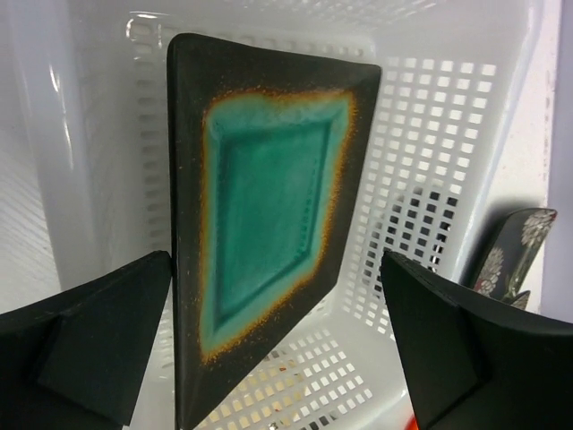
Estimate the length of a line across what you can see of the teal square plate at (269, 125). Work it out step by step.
Actual span: about 20.8 cm
Edges: (215, 406), (276, 51)
Span in pixels = sqrt((276 - 215)^2 + (406 - 51)^2) = 360 px
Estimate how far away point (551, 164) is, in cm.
55.3
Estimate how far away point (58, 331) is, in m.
0.078
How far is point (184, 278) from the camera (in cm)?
16.1
